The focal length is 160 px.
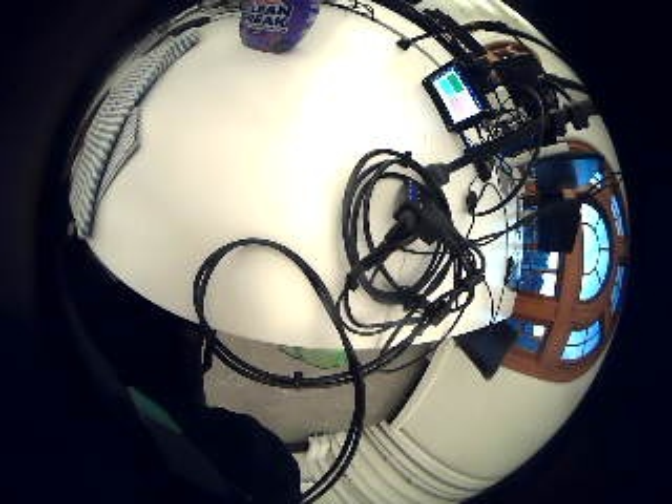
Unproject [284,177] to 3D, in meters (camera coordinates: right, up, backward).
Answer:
(-0.049, 0.057, -0.126)

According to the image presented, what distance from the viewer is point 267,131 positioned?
11.7 centimetres

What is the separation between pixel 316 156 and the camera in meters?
0.136

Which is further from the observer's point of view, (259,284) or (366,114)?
(366,114)

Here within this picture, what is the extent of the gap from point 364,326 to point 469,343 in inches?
32.64

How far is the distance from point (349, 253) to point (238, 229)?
9.6 centimetres

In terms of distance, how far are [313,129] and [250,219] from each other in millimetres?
105

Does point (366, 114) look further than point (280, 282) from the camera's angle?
Yes

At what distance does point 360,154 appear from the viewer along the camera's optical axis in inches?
6.07

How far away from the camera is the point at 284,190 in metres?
0.127

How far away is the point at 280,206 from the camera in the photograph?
12.7 cm

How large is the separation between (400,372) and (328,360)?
2.482 ft

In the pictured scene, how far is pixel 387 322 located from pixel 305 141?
0.206 m

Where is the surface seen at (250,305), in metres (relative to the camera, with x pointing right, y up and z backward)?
(-0.080, -0.056, -0.122)

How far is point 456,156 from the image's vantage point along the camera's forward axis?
9.40 inches

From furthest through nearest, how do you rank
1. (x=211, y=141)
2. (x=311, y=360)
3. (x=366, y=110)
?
(x=311, y=360)
(x=366, y=110)
(x=211, y=141)

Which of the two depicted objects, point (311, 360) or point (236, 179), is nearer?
point (236, 179)

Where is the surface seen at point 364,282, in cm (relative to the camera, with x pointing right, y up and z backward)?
(2.2, -3.8, -14.6)

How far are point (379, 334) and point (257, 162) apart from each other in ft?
0.742

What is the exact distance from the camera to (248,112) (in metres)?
0.107

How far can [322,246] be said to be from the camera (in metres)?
0.142

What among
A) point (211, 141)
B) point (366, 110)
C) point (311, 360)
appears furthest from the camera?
point (311, 360)

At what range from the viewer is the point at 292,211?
131 millimetres
